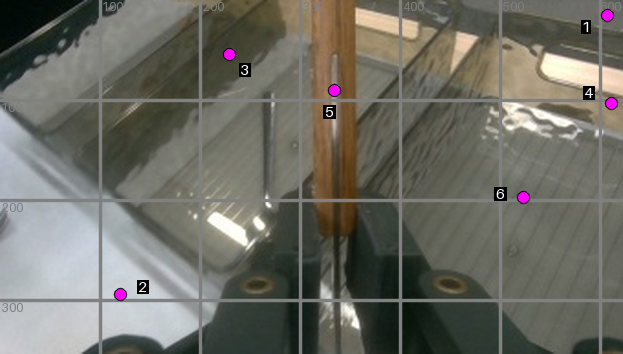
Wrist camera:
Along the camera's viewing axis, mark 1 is 39.9 centimeters out.
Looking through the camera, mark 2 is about 27.9 centimeters away.
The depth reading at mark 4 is 28.4 centimeters.
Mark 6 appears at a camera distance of 28.0 centimeters.
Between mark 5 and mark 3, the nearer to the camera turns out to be mark 5.
